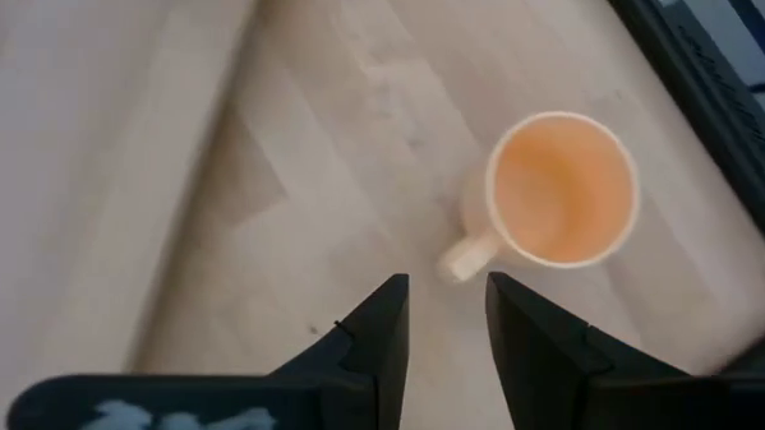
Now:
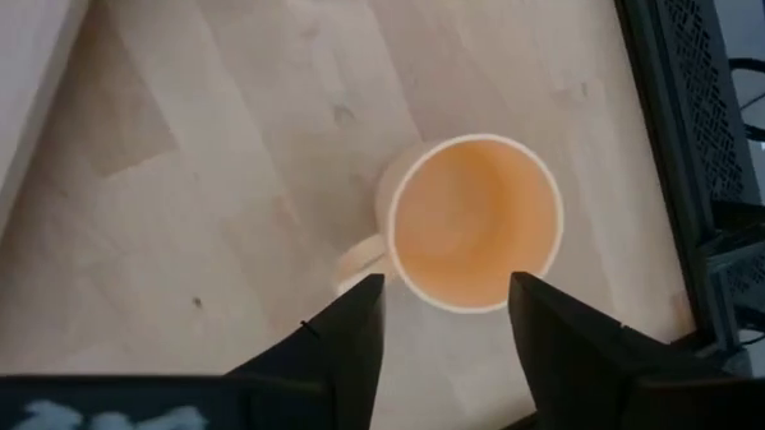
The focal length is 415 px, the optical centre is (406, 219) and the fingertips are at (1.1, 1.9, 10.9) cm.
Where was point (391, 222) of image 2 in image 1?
[492, 208]
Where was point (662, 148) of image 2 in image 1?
[707, 137]
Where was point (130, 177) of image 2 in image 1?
[253, 226]
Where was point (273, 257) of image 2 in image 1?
[375, 277]
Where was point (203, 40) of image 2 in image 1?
[303, 110]
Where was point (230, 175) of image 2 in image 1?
[331, 211]
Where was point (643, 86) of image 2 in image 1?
[672, 88]
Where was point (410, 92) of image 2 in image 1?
[470, 120]
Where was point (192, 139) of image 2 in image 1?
[299, 186]
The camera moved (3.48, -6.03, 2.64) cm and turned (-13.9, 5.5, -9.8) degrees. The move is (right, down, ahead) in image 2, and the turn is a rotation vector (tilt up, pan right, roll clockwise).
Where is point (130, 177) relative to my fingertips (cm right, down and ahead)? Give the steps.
In image 1: (253, 226)
Lens distortion: small
With the camera's turn undone = (253, 226) rotated by (13.9, -5.5, 9.8) degrees = (210, 90)
Disparity in y = 90 − 177 = -87 px
Pixels from centre = 90 − 219 = -129 px
Depth = (focal length × move down − pixels from centre × move ahead) / disparity = (415 × (-6.03) − (-129) × 2.64) / (-87) = (-2502.45 − (-340.56)) / (-87) = -2161.89 / (-87) = 24.8 cm
Right of the camera ≈ -16.7 cm
Down from the camera ≈ -2.5 cm
Offset = (right, down, depth) − fingertips = (-16.7, -2.5, 24.8) − (1.1, 1.9, 10.9) = (-17.8, -4.4, 13.9) cm
Between the fingers? no
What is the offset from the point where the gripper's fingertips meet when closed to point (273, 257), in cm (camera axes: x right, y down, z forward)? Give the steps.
In image 1: (375, 277)
Lens distortion: small
With the camera's turn undone = (375, 277) rotated by (13.9, -5.5, 9.8) degrees = (334, 167)
Disparity in y = 167 − 257 = -90 px
Pixels from centre = 167 − 219 = -52 px
Depth = (focal length × move down − pixels from centre × move ahead) / disparity = (415 × (-6.03) − (-52) × 2.64) / (-90) = (-2502.45 − (-137.28)) / (-90) = -2365.17 / (-90) = 26.3 cm
Right of the camera = (x − centre x) × depth / focal length = (273 − 406) × 26.3 / 415 = -8.4 cm
Down from the camera = (y − centre y) × depth / focal length = (257 − 219) × 26.3 / 415 = 2.4 cm
Offset = (right, down, depth) − fingertips = (-8.4, 2.4, 26.3) − (1.1, 1.9, 10.9) = (-9.5, 0.5, 15.4) cm
Between the fingers? no
